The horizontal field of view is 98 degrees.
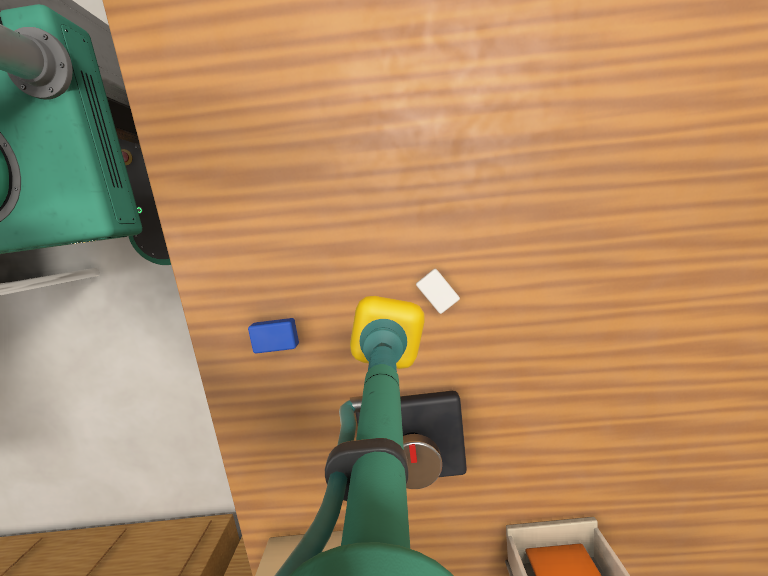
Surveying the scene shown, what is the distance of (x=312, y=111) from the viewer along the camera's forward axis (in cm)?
41.0

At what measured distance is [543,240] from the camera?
1.439ft

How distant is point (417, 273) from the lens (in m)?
0.45

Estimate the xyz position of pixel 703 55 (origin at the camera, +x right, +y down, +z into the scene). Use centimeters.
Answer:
(37.6, -27.4, 39.3)

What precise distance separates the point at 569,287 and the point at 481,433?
24.7 cm

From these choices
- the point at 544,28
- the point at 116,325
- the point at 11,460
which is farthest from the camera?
the point at 11,460

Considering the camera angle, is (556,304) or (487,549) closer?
(556,304)

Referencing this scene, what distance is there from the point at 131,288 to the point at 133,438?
2.389 feet

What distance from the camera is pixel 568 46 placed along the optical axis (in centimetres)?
39.2

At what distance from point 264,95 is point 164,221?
208mm

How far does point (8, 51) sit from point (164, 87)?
202 millimetres

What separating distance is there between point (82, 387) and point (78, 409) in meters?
0.12

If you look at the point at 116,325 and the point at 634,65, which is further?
the point at 116,325

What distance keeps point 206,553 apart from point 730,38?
2.12m

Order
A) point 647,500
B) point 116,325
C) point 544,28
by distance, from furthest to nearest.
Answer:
point 116,325 → point 647,500 → point 544,28

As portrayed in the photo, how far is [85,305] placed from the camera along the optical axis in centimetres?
143.6

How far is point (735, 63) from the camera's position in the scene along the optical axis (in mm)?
394

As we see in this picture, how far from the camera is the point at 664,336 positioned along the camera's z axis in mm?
464

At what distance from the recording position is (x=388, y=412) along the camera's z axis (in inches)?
5.17

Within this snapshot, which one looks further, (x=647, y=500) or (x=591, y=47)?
(x=647, y=500)

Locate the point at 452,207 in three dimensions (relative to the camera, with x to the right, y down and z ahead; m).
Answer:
(0.089, -0.104, 0.431)

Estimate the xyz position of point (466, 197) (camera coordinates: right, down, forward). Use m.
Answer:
(0.106, -0.116, 0.429)

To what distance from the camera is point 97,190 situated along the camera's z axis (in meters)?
0.51
